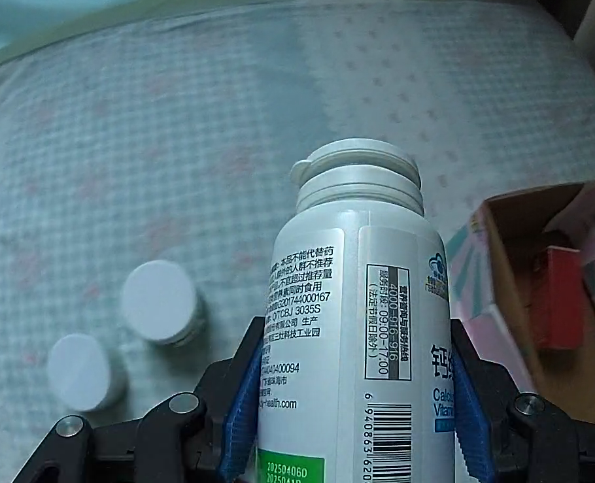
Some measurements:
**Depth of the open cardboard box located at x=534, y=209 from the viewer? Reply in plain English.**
Maybe 32.8 cm.

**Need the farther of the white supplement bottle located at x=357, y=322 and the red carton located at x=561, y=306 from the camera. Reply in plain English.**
That would be the red carton.

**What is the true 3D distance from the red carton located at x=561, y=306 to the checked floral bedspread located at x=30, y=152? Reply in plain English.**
Looks like 62.8 cm.

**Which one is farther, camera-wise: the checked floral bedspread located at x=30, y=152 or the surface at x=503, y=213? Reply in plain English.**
That's the checked floral bedspread located at x=30, y=152.

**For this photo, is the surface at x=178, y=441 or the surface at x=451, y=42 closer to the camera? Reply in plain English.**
It's the surface at x=178, y=441.

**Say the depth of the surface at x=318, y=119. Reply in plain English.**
The camera is 44.0 cm from the surface at x=318, y=119.

